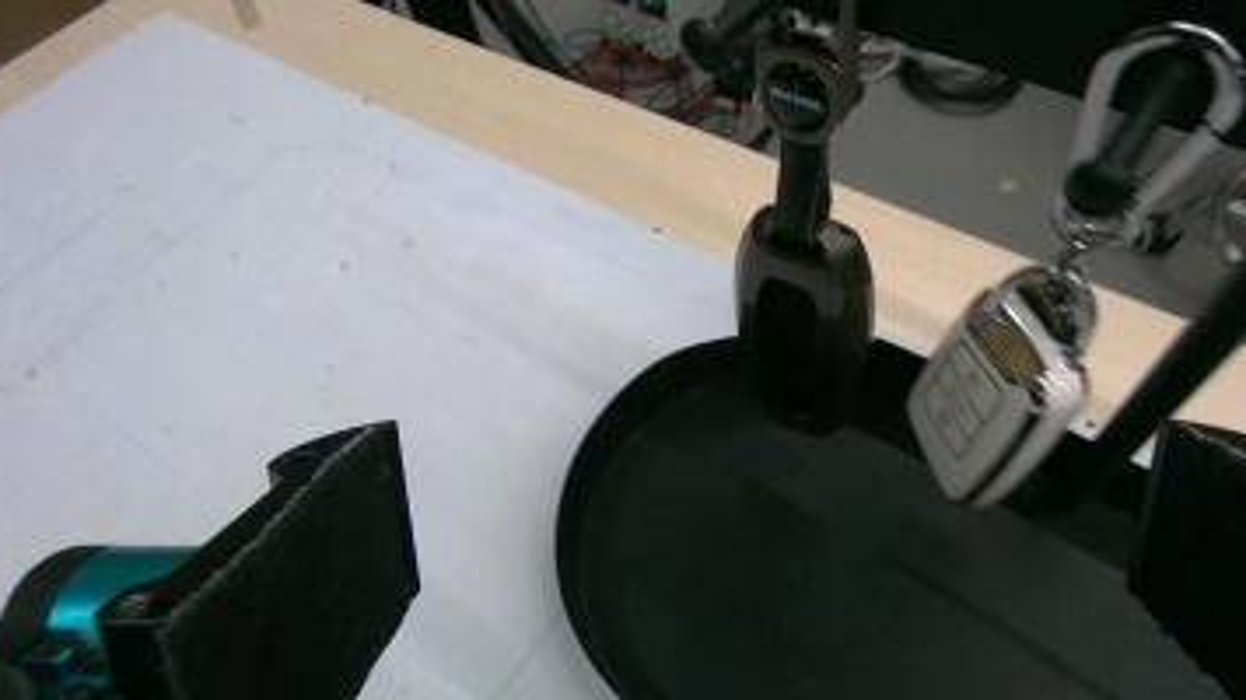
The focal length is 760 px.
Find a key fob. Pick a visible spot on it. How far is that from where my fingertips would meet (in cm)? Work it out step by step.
Where the fingertips would meet: pixel (749, 463), depth ~ 11.2 cm
Key fob: pixel (995, 400), depth ~ 18.0 cm
Forward = object depth - fingertip depth = 18.0 - 11.2 = 6.8 cm
Right of the fingertips ~ 6.4 cm
Down from the fingertips ~ -1.1 cm
Total distance = sqrt(forward**2 + right**2 + down**2) = sqrt(6.8**2 + 6.4**2 + (-1.1)**2) = 9.4 cm
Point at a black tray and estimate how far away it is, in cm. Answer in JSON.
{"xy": [894, 652], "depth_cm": 24.9}
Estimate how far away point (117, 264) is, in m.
0.370
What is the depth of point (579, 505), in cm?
27.1
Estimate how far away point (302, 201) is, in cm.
38.1
